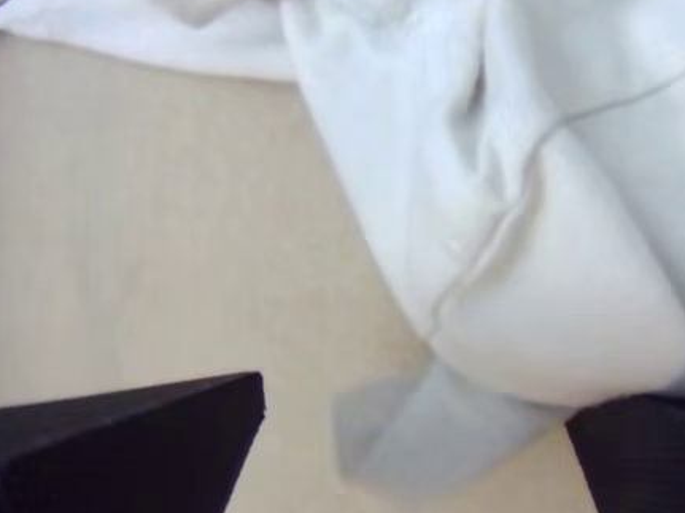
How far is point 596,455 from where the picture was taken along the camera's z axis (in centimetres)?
9.4

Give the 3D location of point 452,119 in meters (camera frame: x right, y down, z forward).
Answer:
(0.017, -0.022, 0.085)

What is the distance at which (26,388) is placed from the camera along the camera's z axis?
0.868ft

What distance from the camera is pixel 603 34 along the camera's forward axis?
77 mm

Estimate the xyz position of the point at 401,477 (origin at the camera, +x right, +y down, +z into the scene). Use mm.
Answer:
(15, 61, 143)

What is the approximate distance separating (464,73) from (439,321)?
1.63 inches

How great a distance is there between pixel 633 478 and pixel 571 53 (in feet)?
0.239

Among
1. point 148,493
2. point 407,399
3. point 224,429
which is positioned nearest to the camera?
point 148,493

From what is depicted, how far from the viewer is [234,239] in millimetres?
165

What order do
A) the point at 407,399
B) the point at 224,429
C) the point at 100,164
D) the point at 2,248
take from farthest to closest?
the point at 2,248
the point at 100,164
the point at 407,399
the point at 224,429

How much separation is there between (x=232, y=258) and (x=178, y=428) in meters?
0.092

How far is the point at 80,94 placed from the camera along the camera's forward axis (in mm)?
206

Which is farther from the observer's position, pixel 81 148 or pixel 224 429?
pixel 81 148

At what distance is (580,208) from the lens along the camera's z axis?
0.073 meters

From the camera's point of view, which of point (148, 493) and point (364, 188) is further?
point (364, 188)

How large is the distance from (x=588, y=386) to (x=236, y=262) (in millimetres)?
113

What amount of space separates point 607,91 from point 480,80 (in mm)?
21

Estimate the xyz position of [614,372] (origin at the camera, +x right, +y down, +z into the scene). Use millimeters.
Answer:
(43, 19, 77)

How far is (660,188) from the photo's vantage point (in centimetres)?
7.4

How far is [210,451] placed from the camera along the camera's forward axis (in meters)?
0.088

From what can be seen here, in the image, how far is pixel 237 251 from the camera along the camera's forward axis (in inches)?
6.50

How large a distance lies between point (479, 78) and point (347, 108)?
29 millimetres

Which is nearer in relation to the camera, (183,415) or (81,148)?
(183,415)
